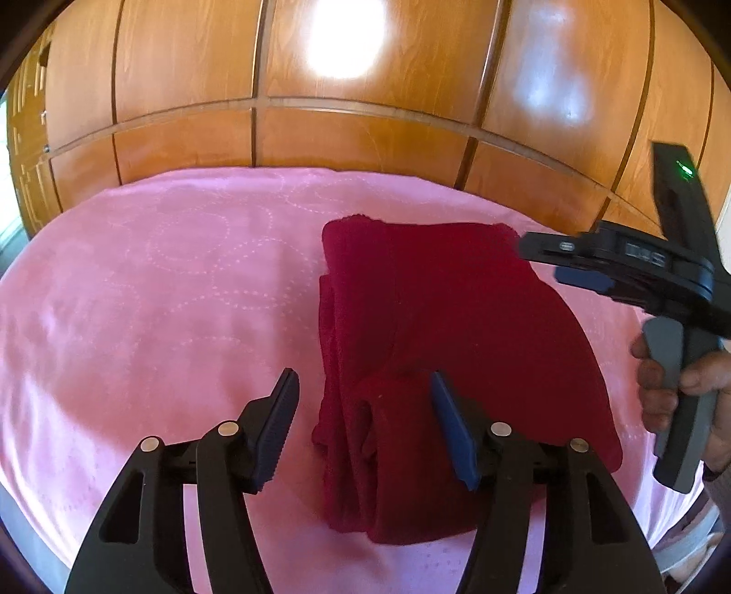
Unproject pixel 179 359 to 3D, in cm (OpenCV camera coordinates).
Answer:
(-14.6, 4.4, 18.4)

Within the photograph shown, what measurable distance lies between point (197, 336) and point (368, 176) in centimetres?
37.3

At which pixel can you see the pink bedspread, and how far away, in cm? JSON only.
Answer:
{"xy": [160, 297], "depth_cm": 22.0}

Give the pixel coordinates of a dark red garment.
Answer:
(438, 338)

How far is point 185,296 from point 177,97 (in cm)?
44.9

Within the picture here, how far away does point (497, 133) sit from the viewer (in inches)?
15.81

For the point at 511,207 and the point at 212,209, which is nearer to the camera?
the point at 212,209

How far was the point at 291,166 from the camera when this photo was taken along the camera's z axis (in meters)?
0.472

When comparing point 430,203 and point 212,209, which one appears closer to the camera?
point 212,209

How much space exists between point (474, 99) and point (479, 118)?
3.7 centimetres

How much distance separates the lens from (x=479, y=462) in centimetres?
6.3

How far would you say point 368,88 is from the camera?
36.8cm

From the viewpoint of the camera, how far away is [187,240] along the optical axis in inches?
11.05

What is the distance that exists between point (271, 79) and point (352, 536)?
0.587 metres

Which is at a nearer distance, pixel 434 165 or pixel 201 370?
pixel 201 370

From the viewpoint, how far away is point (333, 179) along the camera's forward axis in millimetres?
424

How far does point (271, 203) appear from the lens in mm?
354

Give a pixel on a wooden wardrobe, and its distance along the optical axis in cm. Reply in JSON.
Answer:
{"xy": [319, 92], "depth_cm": 37.2}

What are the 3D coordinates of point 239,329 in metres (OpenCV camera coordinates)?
(-0.103, 0.021, 0.215)

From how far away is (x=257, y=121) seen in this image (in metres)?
0.405
